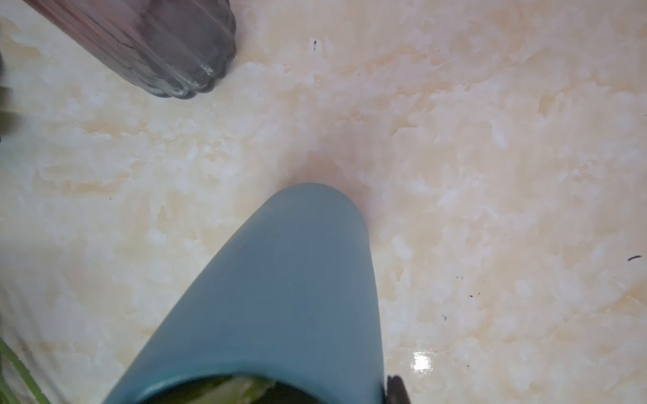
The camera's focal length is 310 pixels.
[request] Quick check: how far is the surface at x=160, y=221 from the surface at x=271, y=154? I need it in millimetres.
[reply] 117
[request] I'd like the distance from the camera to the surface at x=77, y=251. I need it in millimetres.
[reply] 311
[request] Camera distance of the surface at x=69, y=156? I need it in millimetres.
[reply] 308
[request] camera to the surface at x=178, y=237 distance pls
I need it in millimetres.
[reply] 304
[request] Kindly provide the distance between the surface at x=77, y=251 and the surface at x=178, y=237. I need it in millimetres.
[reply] 91
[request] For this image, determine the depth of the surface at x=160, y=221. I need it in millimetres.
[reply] 304
